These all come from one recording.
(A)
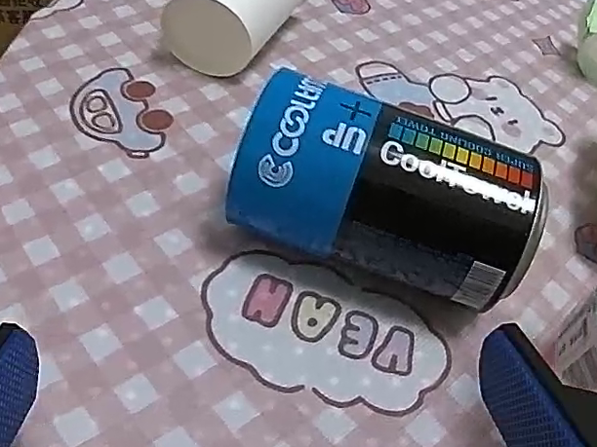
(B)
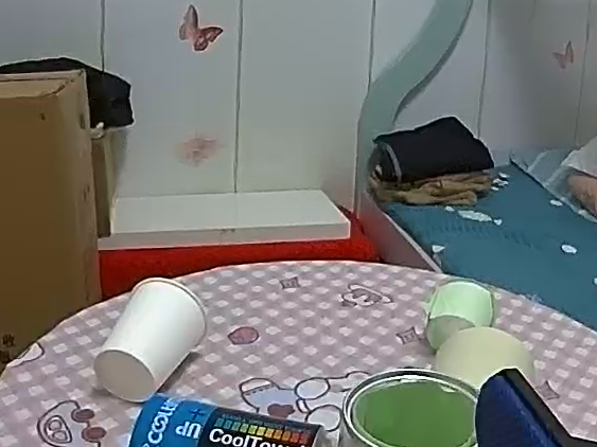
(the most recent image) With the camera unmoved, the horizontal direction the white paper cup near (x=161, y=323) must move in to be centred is right.
